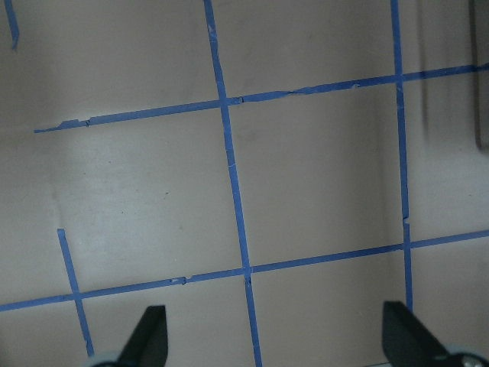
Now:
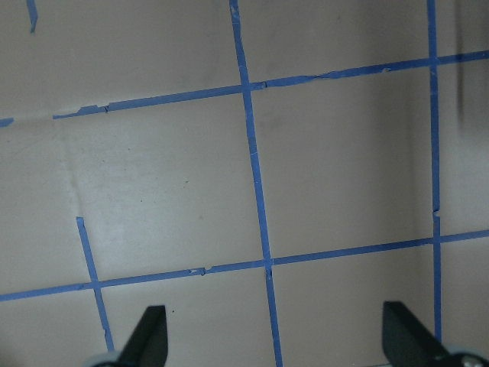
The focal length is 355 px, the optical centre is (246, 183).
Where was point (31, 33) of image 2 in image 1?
[13, 49]
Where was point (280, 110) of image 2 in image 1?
[257, 124]
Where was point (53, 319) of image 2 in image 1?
[34, 332]
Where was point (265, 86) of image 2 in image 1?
[242, 101]
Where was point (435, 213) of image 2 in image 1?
[404, 220]
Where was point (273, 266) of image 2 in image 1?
[252, 274]
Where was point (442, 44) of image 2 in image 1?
[406, 62]
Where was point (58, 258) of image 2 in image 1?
[39, 270]
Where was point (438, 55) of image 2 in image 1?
[403, 72]
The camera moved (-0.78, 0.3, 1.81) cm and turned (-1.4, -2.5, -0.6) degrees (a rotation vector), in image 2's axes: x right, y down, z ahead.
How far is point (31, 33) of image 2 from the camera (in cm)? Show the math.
In image 1: (13, 49)
Lens distortion: small
Without the rotation = (13, 49) rotated by (1.4, 2.5, 0.6) degrees = (34, 40)
Shift in y = 40 - 33 = 7 px, too small to triangulate
Estimated depth ≈ 43.3 cm
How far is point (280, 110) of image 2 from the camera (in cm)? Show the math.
In image 1: (257, 124)
Lens distortion: small
Without the rotation = (257, 124) rotated by (1.4, 2.5, 0.6) degrees = (273, 115)
Shift in x = 273 - 280 = -7 px, too small to triangulate
Estimated depth ≈ 45.7 cm
